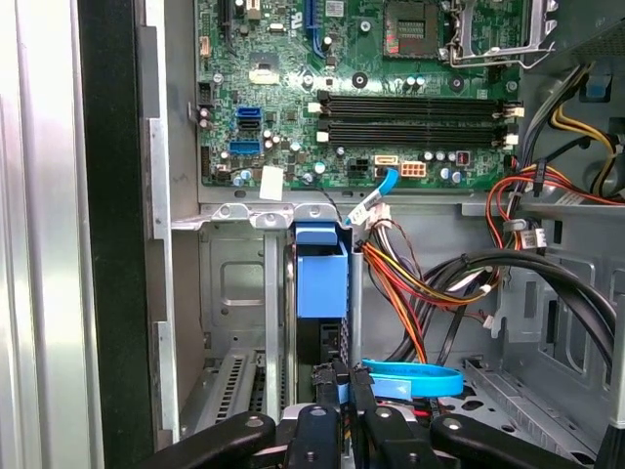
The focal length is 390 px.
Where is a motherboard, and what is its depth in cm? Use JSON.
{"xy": [335, 92], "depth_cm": 29.6}
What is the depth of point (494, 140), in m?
0.301
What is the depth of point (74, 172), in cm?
30.5
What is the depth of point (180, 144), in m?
0.254
